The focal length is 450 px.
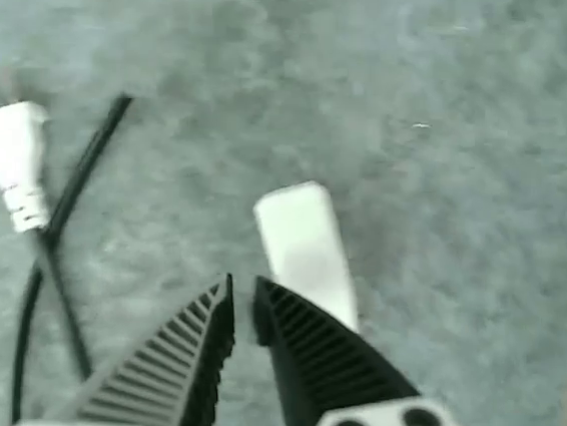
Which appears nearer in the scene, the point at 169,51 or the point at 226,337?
the point at 226,337

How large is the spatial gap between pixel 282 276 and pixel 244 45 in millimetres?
83

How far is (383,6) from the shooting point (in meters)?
0.161

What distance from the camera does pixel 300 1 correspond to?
0.160m

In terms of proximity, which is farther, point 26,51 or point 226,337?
point 26,51

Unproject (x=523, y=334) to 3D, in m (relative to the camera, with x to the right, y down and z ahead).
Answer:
(0.091, 0.046, 0.173)

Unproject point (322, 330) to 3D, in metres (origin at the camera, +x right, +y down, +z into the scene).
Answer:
(0.009, 0.026, 0.102)

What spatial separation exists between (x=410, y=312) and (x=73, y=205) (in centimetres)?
12.8

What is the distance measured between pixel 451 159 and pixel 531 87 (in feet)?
0.129

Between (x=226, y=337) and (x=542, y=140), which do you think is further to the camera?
(x=542, y=140)

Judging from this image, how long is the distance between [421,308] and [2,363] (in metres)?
0.153

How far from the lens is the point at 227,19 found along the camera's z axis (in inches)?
6.22

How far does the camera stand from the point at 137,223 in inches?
6.34

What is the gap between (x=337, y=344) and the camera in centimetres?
9.7

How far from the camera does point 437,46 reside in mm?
164

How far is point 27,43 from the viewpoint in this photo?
0.507 feet

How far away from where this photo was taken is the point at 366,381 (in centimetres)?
8.5

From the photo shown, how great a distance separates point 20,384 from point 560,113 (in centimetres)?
21.9

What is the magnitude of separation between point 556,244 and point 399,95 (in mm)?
82

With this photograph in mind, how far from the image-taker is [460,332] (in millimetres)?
172

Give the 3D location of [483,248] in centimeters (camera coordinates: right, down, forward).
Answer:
(7.5, 1.3, 17.0)
